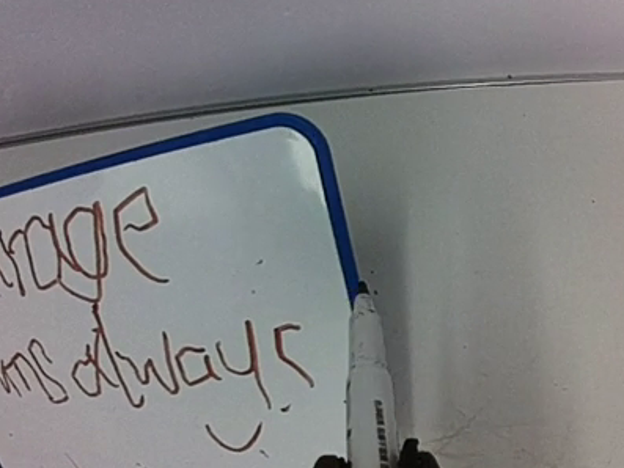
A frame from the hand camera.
is the spot at [481, 138] more distant from the lens than the spot at [263, 274]
Write 1 for yes and 0 for no.
1

i need the depth for the spot at [324, 82]
(in millimeters) Roughly is fine.
601 mm

Identify the one closer to the camera: the spot at [426, 157] or the spot at [187, 212].
the spot at [187, 212]

What's the camera's distance to the spot at [71, 347]? (in millimeters) Roughly is fine.
281 mm

How far is the spot at [481, 138] located from the spot at [426, 157]? (in millimeters) Roughly is fine.
55 mm

Based on this photo, what's the distance between the spot at [231, 465] and the spot at [71, 347]? (in millimeters) Roughly is fine.
111 mm

Distance of the spot at [231, 465] from camera < 200 mm? Write 1 for yes and 0 for no.
0

